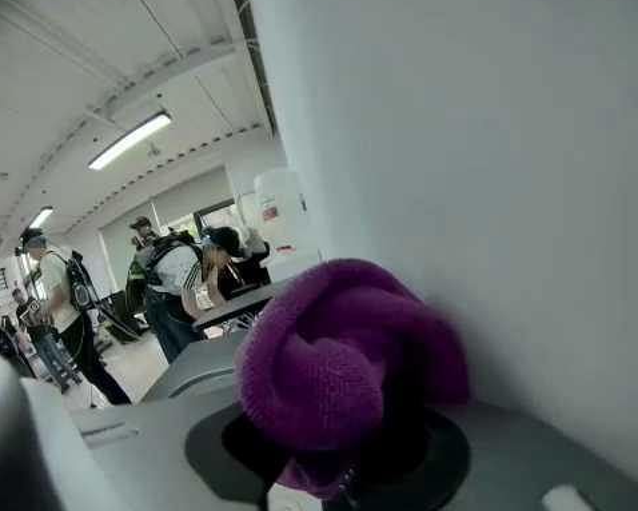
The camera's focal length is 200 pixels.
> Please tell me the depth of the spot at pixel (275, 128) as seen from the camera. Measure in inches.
roughly 132.5 in
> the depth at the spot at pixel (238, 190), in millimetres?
roughly 3690 mm
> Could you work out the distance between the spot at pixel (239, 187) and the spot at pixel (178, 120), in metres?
roughly 1.566 m
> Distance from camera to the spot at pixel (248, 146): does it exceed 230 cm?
yes
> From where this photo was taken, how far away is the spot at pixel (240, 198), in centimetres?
roughly 338.7 cm
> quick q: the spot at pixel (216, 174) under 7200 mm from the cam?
yes
